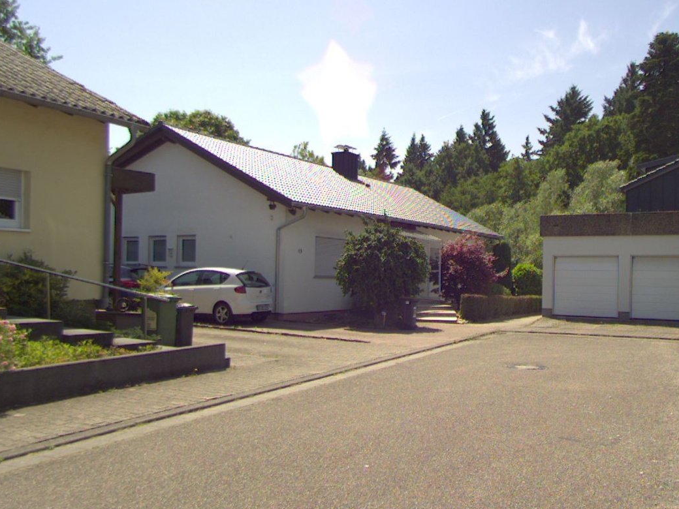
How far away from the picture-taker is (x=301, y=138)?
211ft

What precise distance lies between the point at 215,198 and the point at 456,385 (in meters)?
15.3

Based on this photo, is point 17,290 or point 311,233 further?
point 311,233

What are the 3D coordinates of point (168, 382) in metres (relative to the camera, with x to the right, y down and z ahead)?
(-2.18, 1.59, 8.50)

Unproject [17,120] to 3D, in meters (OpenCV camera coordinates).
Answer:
(-5.26, -2.11, 11.26)

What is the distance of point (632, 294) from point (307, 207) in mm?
11426

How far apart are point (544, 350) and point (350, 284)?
7.40 meters

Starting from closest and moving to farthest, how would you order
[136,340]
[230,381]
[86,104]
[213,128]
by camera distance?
[230,381] < [136,340] < [86,104] < [213,128]

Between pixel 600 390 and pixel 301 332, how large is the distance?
8.75m

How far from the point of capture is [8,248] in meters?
11.1

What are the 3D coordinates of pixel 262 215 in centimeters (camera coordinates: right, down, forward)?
(-241, -121, 2089)

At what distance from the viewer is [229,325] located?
17.2 meters

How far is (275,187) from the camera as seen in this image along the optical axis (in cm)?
1988

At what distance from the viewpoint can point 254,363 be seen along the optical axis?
1033 centimetres

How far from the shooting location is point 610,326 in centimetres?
1794

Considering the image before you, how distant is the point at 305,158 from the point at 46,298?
54.4 m

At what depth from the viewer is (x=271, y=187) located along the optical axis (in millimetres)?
19878

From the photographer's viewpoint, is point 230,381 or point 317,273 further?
point 317,273

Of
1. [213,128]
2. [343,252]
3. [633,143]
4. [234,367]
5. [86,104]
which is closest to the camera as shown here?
[234,367]

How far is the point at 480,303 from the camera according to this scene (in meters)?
23.2

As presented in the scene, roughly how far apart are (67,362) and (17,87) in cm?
481

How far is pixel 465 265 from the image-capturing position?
81.1 ft
